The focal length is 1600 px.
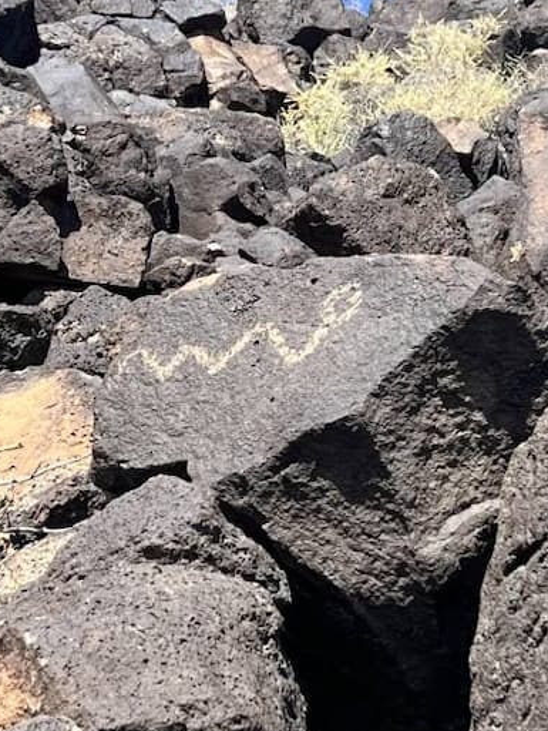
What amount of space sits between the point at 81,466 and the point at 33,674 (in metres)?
1.55

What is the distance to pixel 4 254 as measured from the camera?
278 inches

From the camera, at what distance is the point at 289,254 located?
6.90 meters

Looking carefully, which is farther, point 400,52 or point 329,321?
point 400,52

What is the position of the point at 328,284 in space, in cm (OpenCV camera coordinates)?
(14, -22, 426)

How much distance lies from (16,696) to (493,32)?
641 inches

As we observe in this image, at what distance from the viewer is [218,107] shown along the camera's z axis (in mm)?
14597

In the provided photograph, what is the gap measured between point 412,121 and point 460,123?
917mm

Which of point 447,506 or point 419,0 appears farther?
point 419,0

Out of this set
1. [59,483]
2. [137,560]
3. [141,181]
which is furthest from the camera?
[141,181]

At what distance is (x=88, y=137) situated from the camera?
27.3 ft

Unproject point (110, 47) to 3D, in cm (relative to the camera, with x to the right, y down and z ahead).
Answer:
(-141, -273, 1384)

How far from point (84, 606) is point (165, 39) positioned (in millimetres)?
12337

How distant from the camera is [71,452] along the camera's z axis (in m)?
5.03

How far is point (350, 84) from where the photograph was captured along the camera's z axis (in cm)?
1777

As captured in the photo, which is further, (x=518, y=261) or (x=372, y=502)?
(x=518, y=261)

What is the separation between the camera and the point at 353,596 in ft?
12.9

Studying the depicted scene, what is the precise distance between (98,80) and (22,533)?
8892 mm

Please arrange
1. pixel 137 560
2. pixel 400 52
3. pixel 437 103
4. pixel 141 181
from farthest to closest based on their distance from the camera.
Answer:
1. pixel 400 52
2. pixel 437 103
3. pixel 141 181
4. pixel 137 560

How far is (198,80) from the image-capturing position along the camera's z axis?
14.4m

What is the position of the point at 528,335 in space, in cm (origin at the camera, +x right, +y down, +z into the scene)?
(64, -7, 399)

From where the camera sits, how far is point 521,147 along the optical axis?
7.30m

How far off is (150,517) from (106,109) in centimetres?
789
